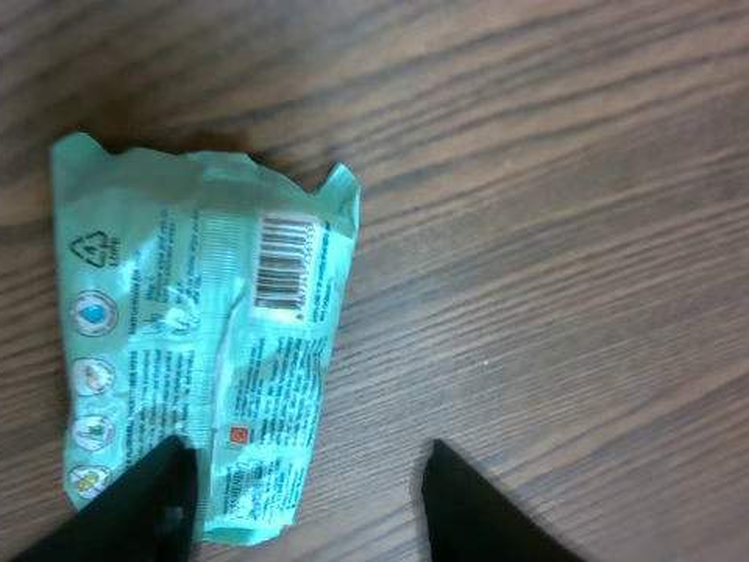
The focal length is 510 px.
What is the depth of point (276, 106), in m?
0.138
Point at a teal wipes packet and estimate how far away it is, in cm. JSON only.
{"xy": [203, 250], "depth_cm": 12.6}
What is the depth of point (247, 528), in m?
0.167
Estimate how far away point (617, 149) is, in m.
0.155
